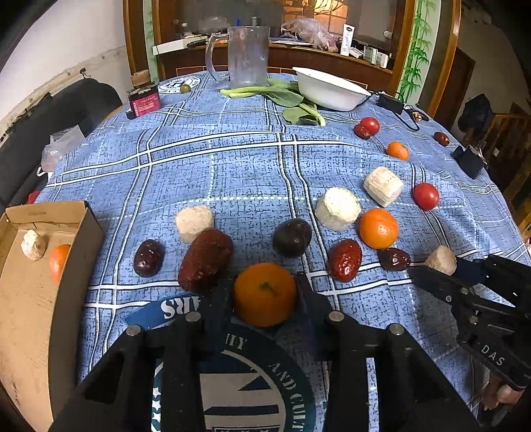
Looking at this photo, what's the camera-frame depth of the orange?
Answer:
97 millimetres
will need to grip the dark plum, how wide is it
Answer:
27 millimetres
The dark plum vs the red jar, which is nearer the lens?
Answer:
the dark plum
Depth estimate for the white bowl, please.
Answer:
266 millimetres
